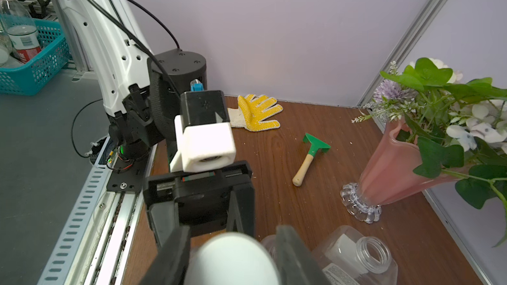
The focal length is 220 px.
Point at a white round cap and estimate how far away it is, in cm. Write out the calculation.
Location: (231, 276)
Opposite edges: (187, 269), (276, 269)
Size in pixels = 276 − 187 = 89 px
True size ≈ 3.0 cm
Depth = focal length × true size / size in pixels = 220 × 3.0 / 89 = 7.4 cm
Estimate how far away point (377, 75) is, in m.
0.743
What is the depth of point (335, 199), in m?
0.534
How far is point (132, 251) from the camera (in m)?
0.402
